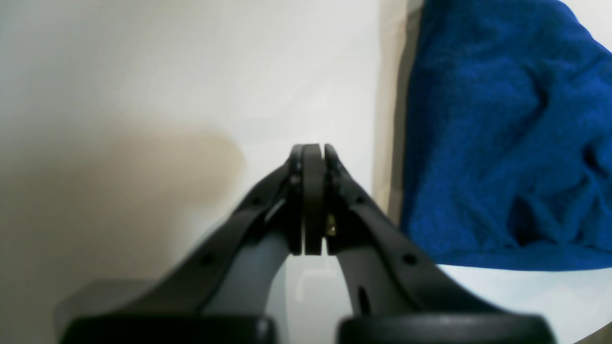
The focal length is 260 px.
Depth-wise, which is further back, the point at (x=104, y=258) or the point at (x=422, y=209)?

the point at (x=422, y=209)

What's the camera's distance to the point at (x=253, y=129)?

roughly 15.2 centimeters

quick q: the point at (x=385, y=16) under 7 centimeters from the cam?

no

The point at (x=211, y=140) is how far from the camera?

roughly 14.7 centimeters

distance from camera to the point at (x=521, y=178)?

roughly 18.0 centimeters

What's the distance between the point at (x=211, y=140) and the point at (x=521, y=178)?

roughly 20.8 centimeters

camera to the point at (x=476, y=249) distance pls

roughly 17.3 centimeters

